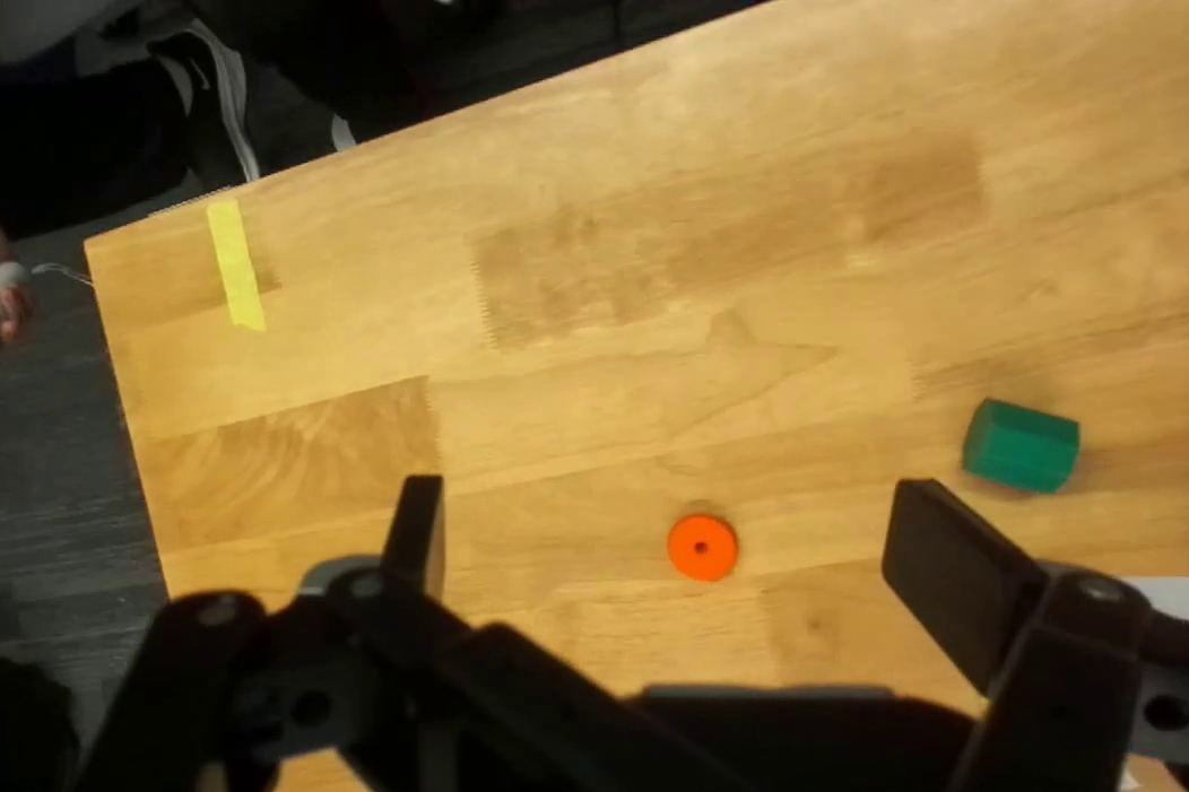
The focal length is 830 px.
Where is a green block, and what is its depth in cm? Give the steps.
Location: (1021, 444)
Edge pixels: (1011, 486), (1031, 410)
Size in pixels = sqrt((1031 - 1011)**2 + (486 - 410)**2) = 79 px
Real size ~ 3.7 cm
Distance = focal length * real size / size in pixels = 830 * 3.7 / 79 = 38.9 cm
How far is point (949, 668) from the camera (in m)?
0.436
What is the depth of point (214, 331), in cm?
55.5
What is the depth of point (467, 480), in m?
0.509
